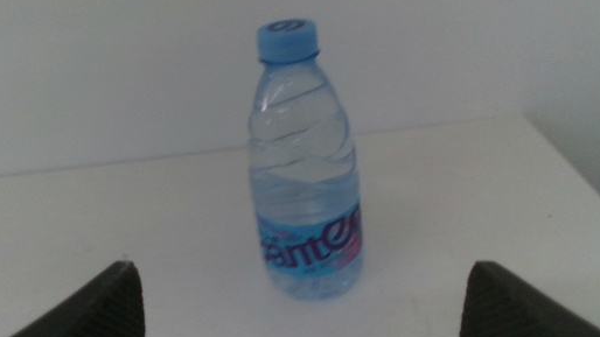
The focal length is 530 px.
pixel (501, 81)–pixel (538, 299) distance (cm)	43.8
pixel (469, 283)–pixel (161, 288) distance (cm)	27.7
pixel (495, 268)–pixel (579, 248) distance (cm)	26.9
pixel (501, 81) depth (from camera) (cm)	49.9
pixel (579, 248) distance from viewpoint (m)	0.344
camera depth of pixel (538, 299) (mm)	98
